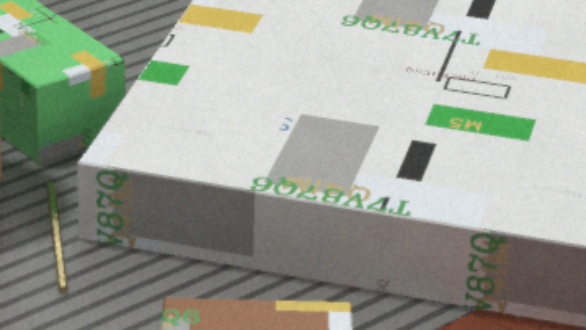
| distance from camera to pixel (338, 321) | 74.6cm |
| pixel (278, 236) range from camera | 81.0cm |
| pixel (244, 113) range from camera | 85.5cm |
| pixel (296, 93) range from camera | 87.2cm |
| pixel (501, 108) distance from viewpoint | 86.7cm |
